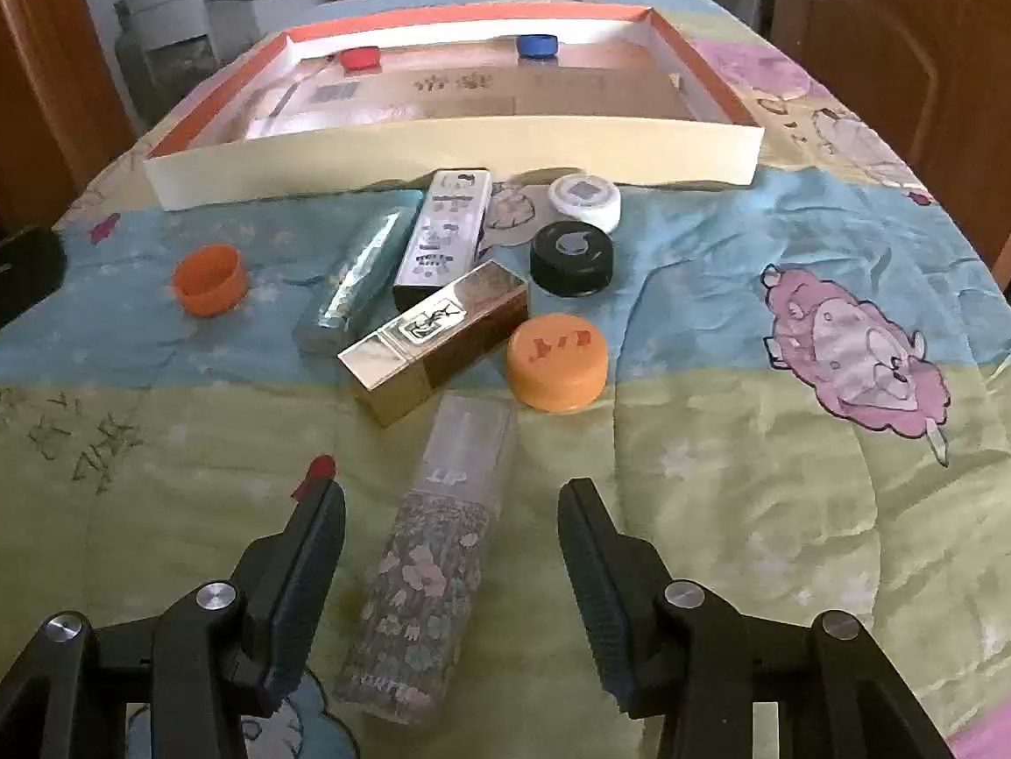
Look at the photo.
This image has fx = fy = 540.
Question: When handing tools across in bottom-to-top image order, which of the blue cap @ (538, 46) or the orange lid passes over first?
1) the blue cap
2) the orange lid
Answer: 2) the orange lid

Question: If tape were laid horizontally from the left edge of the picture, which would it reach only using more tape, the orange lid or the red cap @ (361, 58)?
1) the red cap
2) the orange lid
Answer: 2) the orange lid

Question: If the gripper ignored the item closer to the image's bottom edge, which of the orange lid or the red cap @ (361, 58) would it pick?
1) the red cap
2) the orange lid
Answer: 1) the red cap

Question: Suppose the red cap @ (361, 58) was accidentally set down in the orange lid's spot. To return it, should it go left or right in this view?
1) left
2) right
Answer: 1) left

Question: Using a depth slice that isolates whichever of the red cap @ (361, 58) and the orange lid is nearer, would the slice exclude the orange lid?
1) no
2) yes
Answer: 1) no

